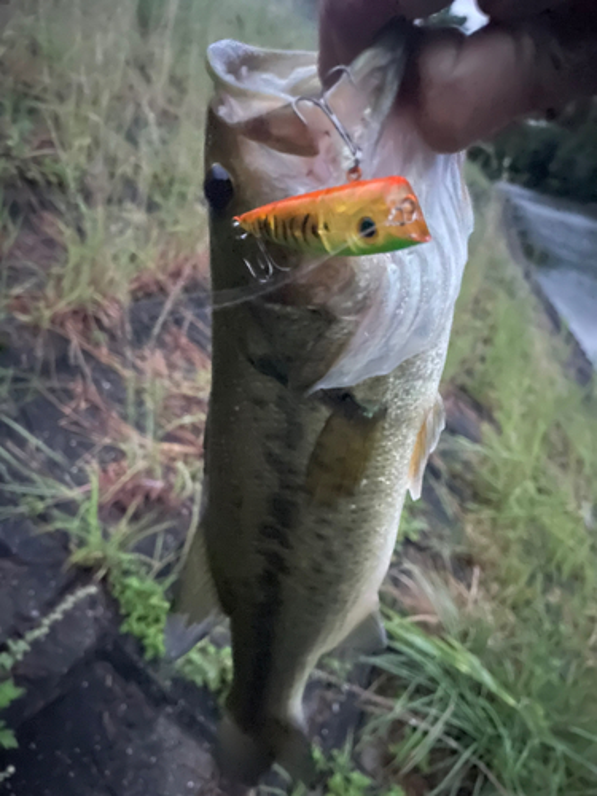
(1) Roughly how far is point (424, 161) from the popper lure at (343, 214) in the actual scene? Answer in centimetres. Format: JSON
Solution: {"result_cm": 9.4}
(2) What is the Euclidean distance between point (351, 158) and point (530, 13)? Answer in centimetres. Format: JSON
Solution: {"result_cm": 8.0}
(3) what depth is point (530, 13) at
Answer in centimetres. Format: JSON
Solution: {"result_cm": 25.6}
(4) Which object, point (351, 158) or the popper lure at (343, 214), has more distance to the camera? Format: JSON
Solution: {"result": "point (351, 158)"}
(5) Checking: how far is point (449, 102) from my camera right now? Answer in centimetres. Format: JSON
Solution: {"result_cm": 26.9}
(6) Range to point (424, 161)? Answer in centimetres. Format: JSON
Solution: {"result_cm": 30.1}
